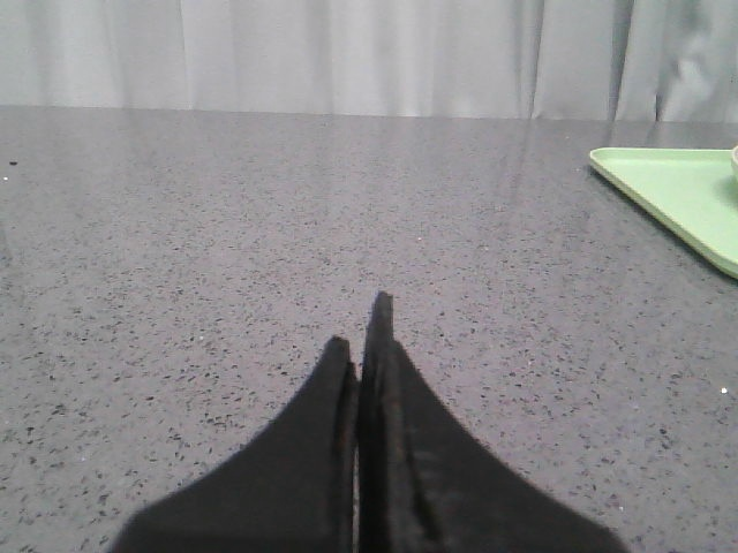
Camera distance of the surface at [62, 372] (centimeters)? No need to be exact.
It's about 24cm away.
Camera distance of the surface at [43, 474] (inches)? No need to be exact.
Roughly 8in from the viewpoint.
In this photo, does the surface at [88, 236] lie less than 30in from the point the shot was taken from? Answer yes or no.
Yes.
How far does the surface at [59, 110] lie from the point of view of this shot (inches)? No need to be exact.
It's 28in away.
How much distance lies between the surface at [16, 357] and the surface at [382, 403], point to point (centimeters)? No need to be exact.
roughly 23cm
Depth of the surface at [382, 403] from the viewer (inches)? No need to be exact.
About 4in.
